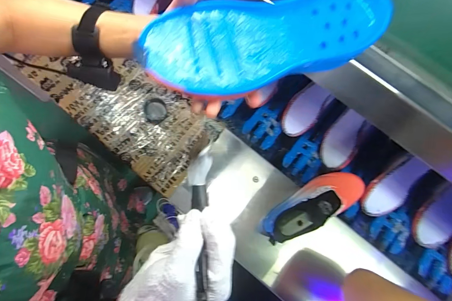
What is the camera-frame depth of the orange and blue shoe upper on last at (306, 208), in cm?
61.6
